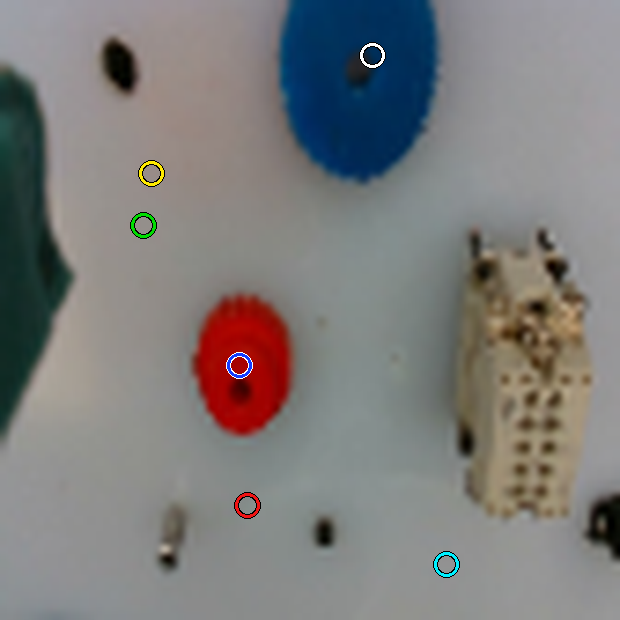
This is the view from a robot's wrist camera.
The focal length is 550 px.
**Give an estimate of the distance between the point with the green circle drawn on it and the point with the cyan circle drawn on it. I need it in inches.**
13 inches

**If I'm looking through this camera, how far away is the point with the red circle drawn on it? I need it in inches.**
15 inches

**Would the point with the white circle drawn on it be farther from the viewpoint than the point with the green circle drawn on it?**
no

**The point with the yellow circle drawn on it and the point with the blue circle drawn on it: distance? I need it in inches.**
5 inches

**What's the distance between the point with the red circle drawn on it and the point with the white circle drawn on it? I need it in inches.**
12 inches

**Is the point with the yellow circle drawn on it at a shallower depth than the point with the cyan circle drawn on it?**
yes

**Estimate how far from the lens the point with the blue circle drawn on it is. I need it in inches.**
13 inches

